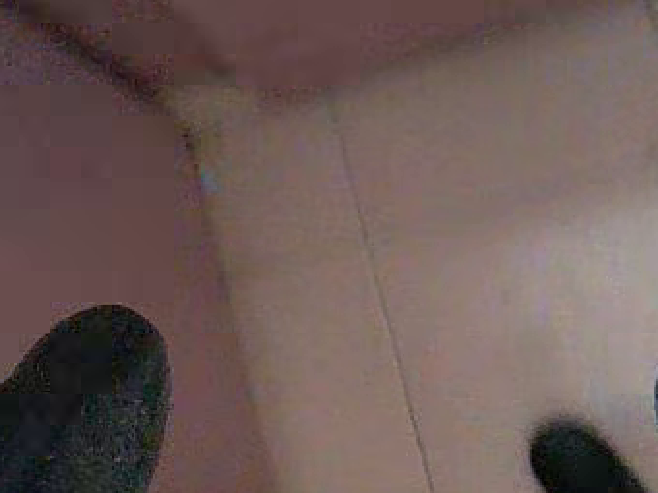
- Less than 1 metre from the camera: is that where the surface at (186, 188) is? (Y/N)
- Y.
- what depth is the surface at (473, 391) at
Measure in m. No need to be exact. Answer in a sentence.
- The distance between the lens and the surface at (473, 391) is 0.69 metres.
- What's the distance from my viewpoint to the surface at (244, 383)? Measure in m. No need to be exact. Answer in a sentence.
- Along the camera's viewing axis, the surface at (244, 383) is 0.71 metres out.
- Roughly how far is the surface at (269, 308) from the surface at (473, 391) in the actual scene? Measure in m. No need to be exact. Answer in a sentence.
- From the surface at (269, 308) to the surface at (473, 391) it is 0.21 metres.
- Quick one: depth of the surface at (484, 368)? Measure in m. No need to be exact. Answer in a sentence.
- The distance from the camera to the surface at (484, 368) comes out to 0.68 metres.
